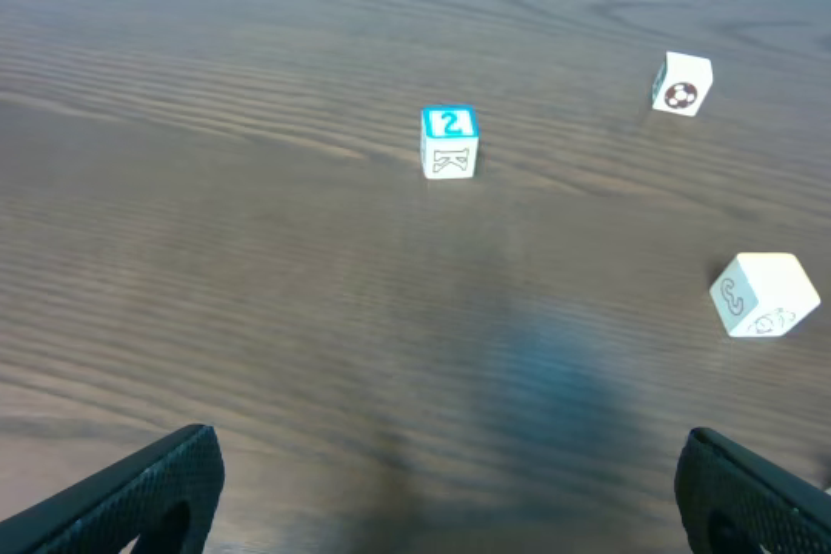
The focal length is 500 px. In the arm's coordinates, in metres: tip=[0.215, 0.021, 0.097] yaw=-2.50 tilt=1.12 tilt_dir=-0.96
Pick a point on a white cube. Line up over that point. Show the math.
White cube: at (765, 294)
Going straight down, the gripper lands: below the image
Gap right in the image ≈ 0.151 m
Gap up in the image ≈ 0.102 m
Image right, in the arm's axes = (cos(yaw), sin(yaw)) = (cos(-2.50), sin(-2.50)) = (-0.801, -0.598)
Image up, in the arm's axes = (-sin(yaw), cos(yaw)) = (0.598, -0.801)
Move = gap right × image right + gap up × image up = 0.151 × (-0.801, -0.598) + 0.102 × (0.598, -0.801) = (-0.060, -0.172) m
Target = tip + move = (0.215, 0.021) + (-0.060, -0.172) = (0.155, -0.151) m
Distance to move = √((-0.060)² + (-0.172)²) = 0.182 m
Already lined up (within 0.02 m)? 0.182 ≥ 0.02, so no
